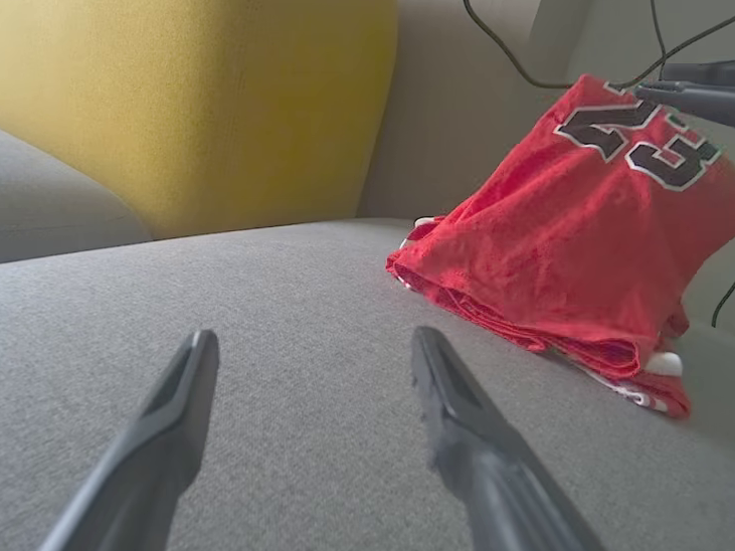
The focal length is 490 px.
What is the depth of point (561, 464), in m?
0.19
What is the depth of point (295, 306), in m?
0.26
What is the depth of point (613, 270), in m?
0.26
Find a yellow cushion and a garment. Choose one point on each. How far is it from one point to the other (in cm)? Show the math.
Yellow cushion: pixel (140, 69), depth ≈ 52.7 cm
Garment: pixel (572, 241), depth ≈ 26.8 cm
Offset in the image plane ≈ 38.3 cm
Depth offset = 52.7 − 26.8 = 25.9 cm
Total distance = √(offset in the image plane² + depth offset²) = √(38.3² + 25.9²) = 46.2 cm
